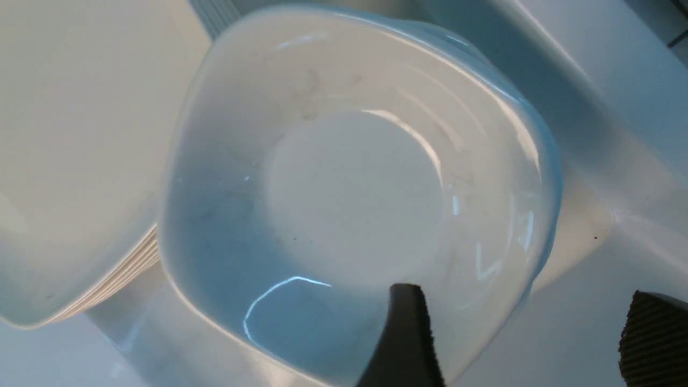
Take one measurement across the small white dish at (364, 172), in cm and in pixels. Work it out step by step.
Actual size: about 13.4 cm
Edges: (172, 151), (550, 248)
Size in pixels = sqrt((550 - 172)^2 + (248 - 151)^2) = 390 px
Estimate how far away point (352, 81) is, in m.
0.166
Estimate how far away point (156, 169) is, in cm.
28.1
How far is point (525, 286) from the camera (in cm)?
15.2
